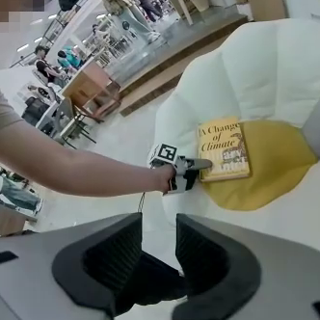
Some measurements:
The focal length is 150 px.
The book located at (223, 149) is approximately 17 cm in width.
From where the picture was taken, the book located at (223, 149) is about 49 cm away.
